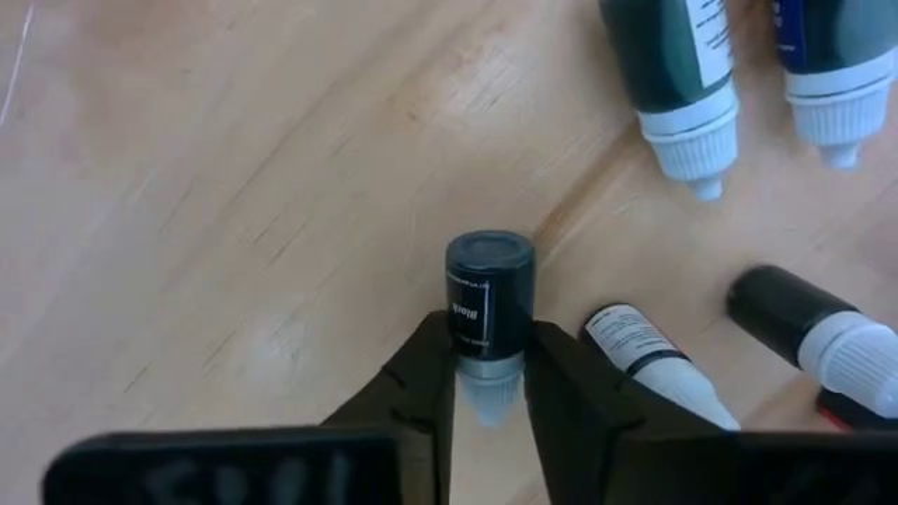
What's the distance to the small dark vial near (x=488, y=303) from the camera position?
about 89 millimetres
